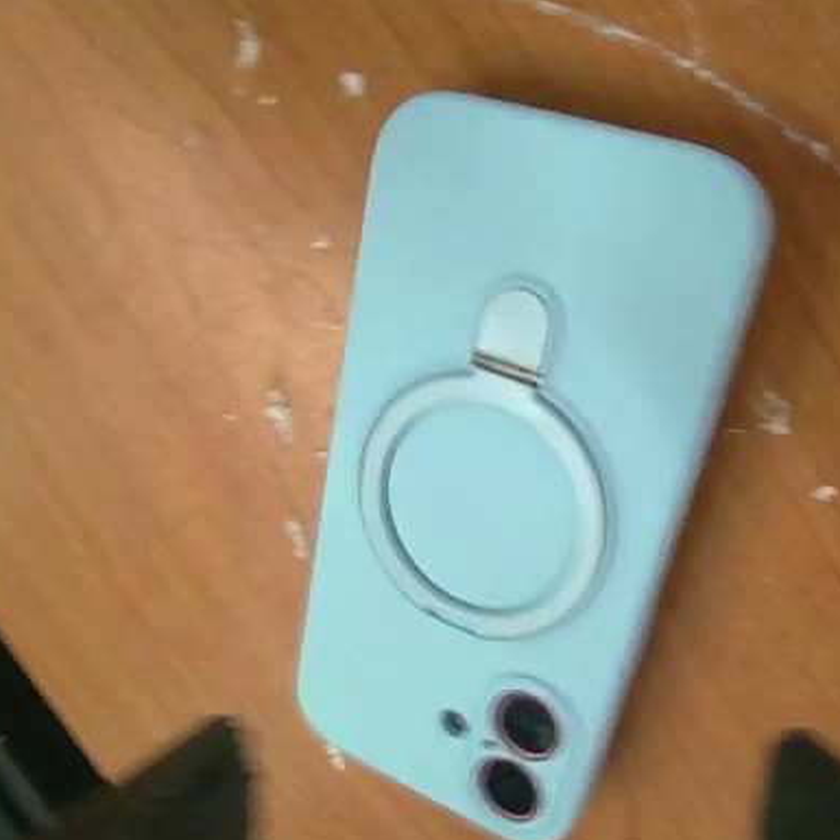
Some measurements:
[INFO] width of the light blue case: 7 centimeters
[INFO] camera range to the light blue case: 16 centimeters
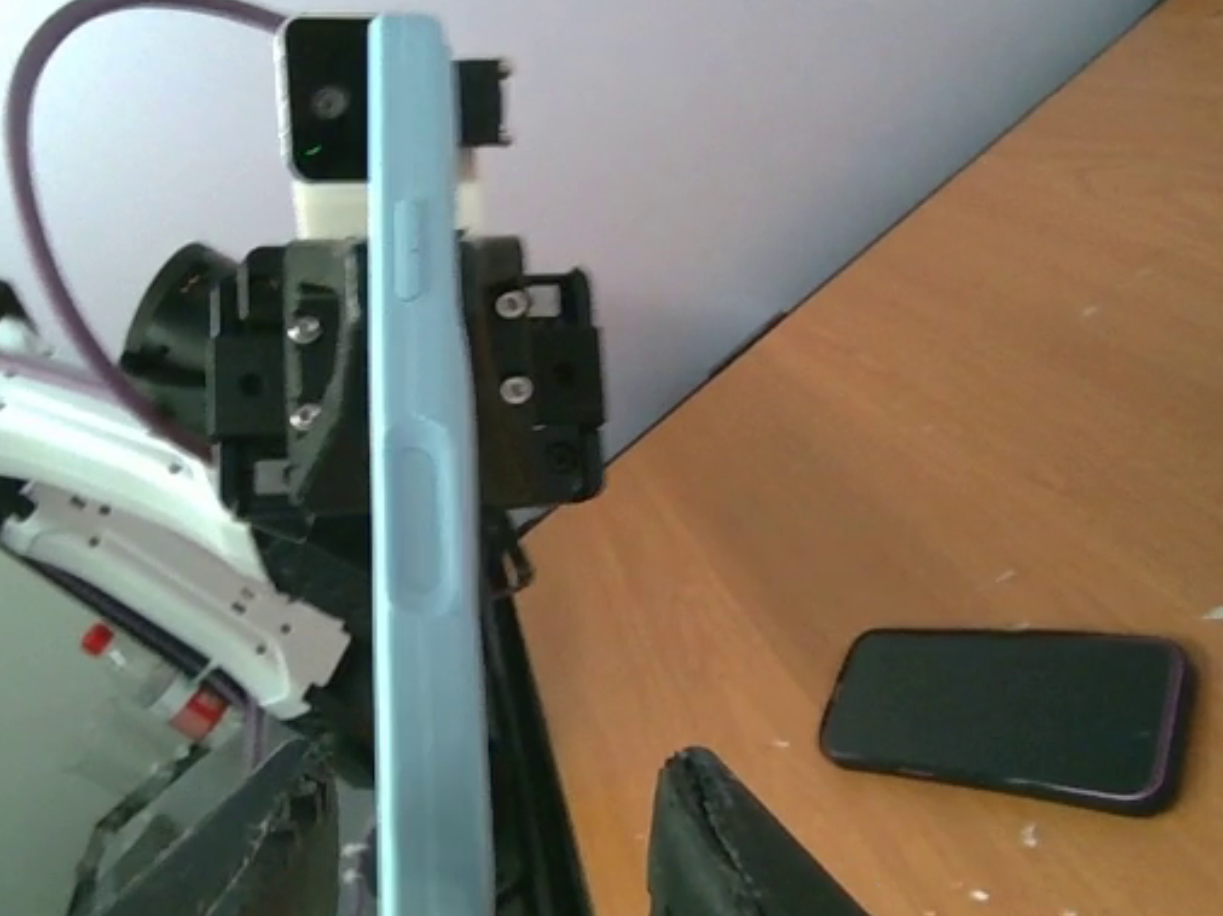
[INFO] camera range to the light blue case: 10 centimeters
